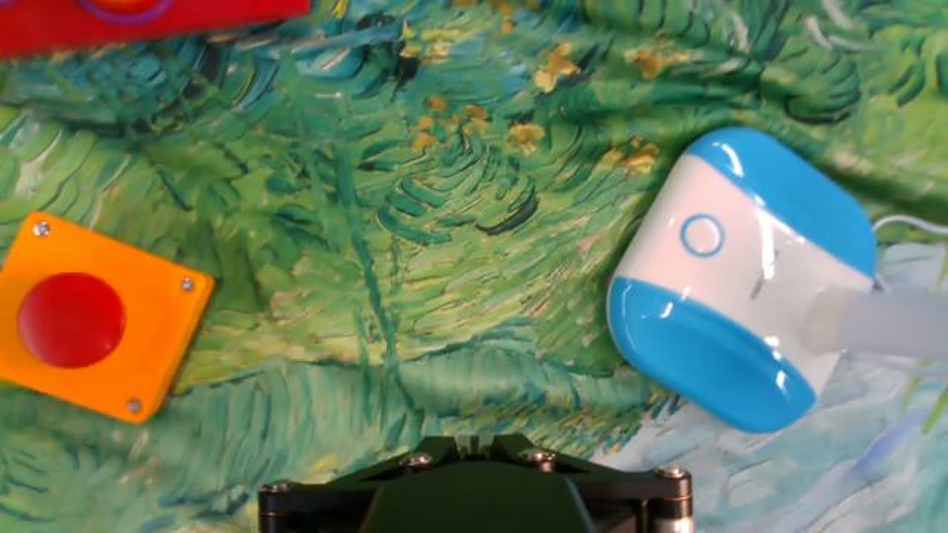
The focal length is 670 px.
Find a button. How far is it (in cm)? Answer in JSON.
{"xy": [702, 231], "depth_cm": 40.2}
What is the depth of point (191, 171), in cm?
36.0
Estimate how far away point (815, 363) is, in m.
0.418
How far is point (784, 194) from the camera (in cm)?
41.8
